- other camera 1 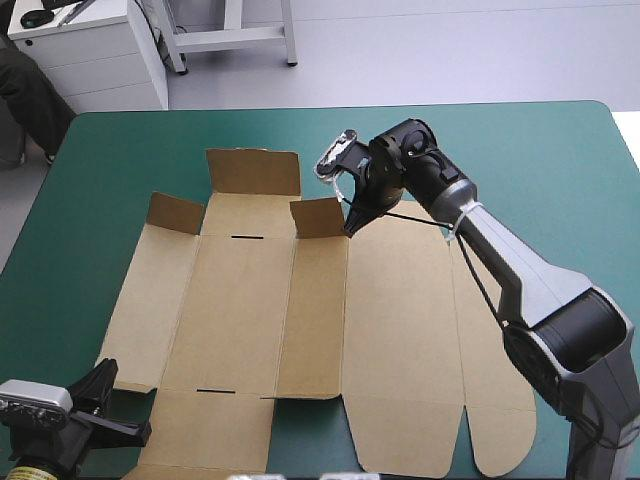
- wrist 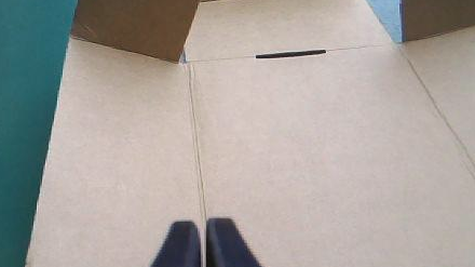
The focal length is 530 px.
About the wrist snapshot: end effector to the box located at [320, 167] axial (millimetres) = 197
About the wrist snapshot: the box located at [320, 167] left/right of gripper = right
